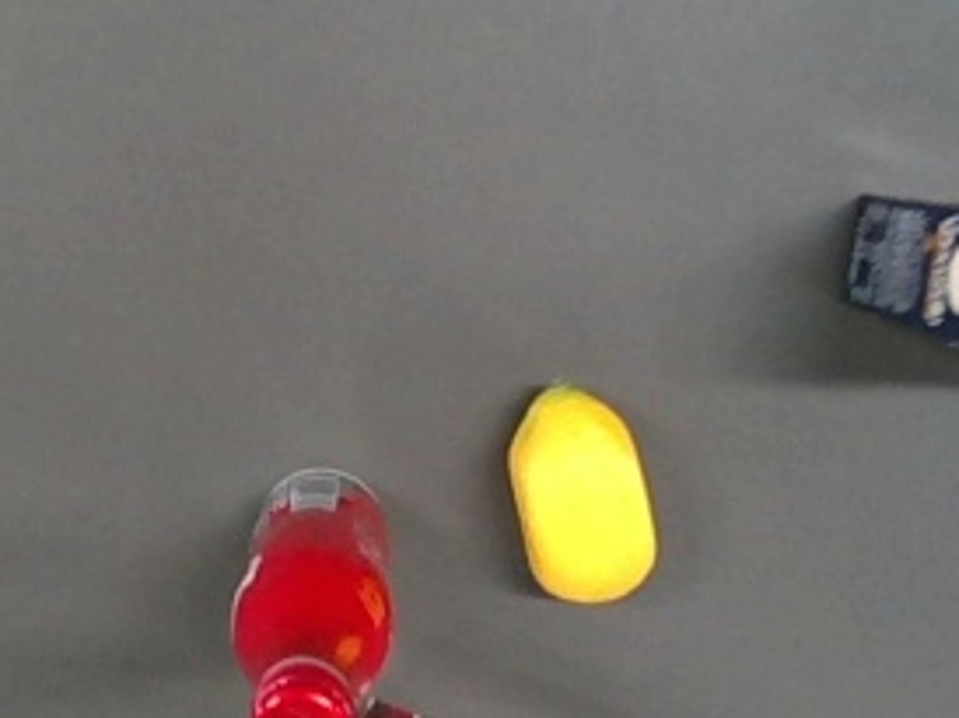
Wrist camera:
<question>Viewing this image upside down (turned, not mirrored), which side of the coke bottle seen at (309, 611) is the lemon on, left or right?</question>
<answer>Left.</answer>
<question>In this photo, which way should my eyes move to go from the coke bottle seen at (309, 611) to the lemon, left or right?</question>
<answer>Right.</answer>
